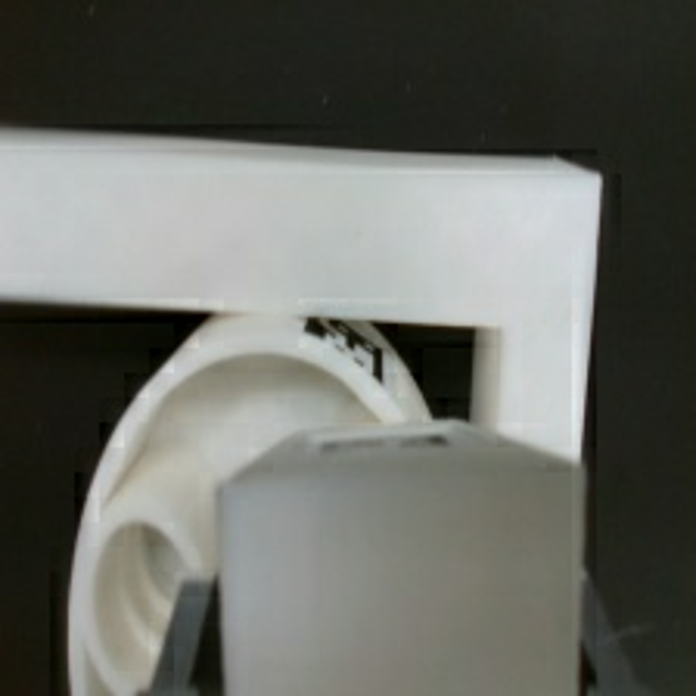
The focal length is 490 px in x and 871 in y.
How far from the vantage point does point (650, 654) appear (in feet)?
0.507

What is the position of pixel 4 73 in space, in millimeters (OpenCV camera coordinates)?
(-97, -42, 136)

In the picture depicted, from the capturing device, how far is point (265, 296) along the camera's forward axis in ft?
0.371

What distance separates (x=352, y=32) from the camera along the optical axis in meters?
0.131

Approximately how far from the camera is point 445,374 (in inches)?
5.65

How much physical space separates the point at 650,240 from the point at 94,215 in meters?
0.143

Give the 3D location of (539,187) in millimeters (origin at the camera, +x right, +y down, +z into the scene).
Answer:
(40, -19, 107)

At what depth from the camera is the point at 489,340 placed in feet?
0.391

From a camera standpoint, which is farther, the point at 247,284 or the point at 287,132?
the point at 287,132

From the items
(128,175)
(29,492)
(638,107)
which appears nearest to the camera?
(128,175)

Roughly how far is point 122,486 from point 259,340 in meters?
0.043

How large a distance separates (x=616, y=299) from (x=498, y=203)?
0.053 m

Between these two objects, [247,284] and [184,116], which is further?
[184,116]

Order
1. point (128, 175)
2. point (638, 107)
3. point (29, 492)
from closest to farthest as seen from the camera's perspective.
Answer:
1. point (128, 175)
2. point (638, 107)
3. point (29, 492)

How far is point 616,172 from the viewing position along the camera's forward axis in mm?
133

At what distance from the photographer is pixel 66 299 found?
11.6 cm

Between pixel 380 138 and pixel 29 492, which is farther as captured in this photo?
pixel 29 492

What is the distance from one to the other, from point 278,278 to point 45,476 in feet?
0.314

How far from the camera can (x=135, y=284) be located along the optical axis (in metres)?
0.114

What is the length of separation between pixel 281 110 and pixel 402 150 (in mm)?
34

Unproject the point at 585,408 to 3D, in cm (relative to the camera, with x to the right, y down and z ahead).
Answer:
(6.8, 1.1, 14.4)

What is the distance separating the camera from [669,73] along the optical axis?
12.9cm
